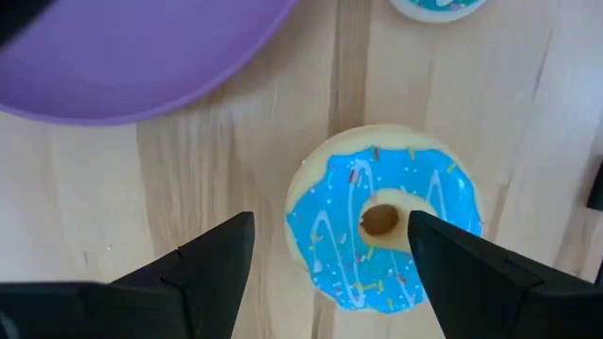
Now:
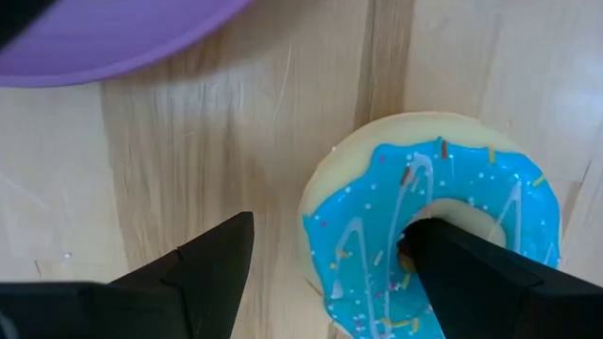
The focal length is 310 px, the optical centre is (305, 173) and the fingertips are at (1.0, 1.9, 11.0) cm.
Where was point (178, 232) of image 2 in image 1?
[194, 230]
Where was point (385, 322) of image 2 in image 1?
[358, 286]
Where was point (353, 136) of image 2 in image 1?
[318, 149]
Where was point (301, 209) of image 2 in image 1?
[285, 208]
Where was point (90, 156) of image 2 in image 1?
[127, 172]
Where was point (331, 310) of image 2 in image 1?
[316, 282]
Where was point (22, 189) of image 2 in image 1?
[75, 197]
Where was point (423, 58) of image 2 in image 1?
[377, 89]
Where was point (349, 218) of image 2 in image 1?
[317, 211]
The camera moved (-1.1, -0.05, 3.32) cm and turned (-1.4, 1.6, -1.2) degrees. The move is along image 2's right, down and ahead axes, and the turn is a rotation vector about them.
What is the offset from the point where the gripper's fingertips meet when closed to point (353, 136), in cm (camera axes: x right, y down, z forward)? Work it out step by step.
Same point in image 1: (318, 149)
Lens distortion: small
Corrected for the turn = (318, 149) rotated by (1.4, -1.6, 1.2) degrees = (310, 142)
Disparity in x = 310 - 353 = -43 px
Pixels from centre = 310 - 305 = 5 px
Depth = (focal length * move right - pixels from centre * move ahead) / disparity = (310 * (-1.1) - 5 * 3.32) / (-43) = (-341 - 16.6) / (-43) = -357.6 / (-43) = 8.3 cm
Right of the camera = (x - centre x) * depth / focal length = (353 - 305) * 8.3 / 310 = 1.3 cm
Down from the camera = (y - centre y) * depth / focal length = (136 - 173) * 8.3 / 310 = -1.0 cm
From the fingertips = (right, down, depth) - fingertips = (1.3, -1.0, 8.3) - (1.0, 1.9, 11.0) = (0.3, -2.9, -2.7) cm
Would closing now pinch that exact spot? no
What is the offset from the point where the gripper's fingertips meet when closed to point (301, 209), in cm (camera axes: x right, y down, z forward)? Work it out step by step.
Same point in image 1: (285, 208)
Lens distortion: small
Corrected for the turn = (285, 208) rotated by (1.4, -1.6, 1.2) degrees = (276, 200)
Disparity in x = 276 - 301 = -25 px
Pixels from centre = 276 - 305 = -29 px
Depth = (focal length * move right - pixels from centre * move ahead) / disparity = (310 * (-1.1) - (-29) * 3.32) / (-25) = (-341 - (-96.28)) / (-25) = -244.72 / (-25) = 9.8 cm
Right of the camera = (x - centre x) * depth / focal length = (301 - 305) * 9.8 / 310 = -0.1 cm
Down from the camera = (y - centre y) * depth / focal length = (209 - 173) * 9.8 / 310 = 1.1 cm
From the fingertips = (right, down, depth) - fingertips = (-0.1, 1.1, 9.8) - (1.0, 1.9, 11.0) = (-1.1, -0.8, -1.2) cm
Would closing now pinch that exact spot? maybe
